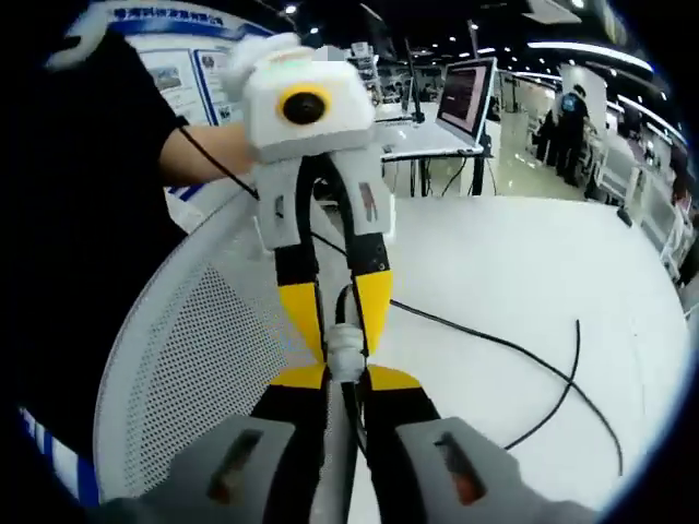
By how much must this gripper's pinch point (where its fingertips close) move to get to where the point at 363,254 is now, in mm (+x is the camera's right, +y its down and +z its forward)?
(4, -68, 3)

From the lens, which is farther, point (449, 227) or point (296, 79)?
point (449, 227)

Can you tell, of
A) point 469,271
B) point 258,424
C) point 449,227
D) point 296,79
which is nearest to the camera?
point 258,424

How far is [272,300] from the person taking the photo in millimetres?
239

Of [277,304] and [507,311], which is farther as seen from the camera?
[507,311]

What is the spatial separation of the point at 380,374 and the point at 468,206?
0.56m

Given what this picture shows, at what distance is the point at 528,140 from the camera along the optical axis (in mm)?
3168

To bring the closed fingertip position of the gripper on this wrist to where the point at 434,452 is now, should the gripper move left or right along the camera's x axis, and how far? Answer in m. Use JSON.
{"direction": "right", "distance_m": 0.019}

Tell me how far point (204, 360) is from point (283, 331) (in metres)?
0.10

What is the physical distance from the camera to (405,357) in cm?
29.1

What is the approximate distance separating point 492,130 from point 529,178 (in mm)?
1562

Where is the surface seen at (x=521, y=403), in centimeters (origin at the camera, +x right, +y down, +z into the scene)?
(22.9, 18.3, 20.1)

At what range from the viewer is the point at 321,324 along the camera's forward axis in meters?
0.12

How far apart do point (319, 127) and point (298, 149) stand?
2.1 centimetres

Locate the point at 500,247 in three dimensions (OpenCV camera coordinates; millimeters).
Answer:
(320, -39, 412)

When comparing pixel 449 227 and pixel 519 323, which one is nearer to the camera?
pixel 519 323

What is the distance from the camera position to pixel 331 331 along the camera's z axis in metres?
0.12

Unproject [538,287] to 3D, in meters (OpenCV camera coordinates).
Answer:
(0.354, 0.041, 0.322)

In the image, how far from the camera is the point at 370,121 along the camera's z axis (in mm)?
112

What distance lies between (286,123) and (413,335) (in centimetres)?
30.1

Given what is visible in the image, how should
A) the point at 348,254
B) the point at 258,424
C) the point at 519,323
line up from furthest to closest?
the point at 519,323 > the point at 348,254 > the point at 258,424

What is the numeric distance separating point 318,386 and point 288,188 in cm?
11.1

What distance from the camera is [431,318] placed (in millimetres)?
327

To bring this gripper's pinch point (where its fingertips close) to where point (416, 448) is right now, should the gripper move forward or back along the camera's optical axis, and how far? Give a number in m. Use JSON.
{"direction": "back", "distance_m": 0.078}

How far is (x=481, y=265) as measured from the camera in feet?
1.26

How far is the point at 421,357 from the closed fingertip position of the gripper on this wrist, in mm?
197

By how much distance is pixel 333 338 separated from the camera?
11.6 centimetres
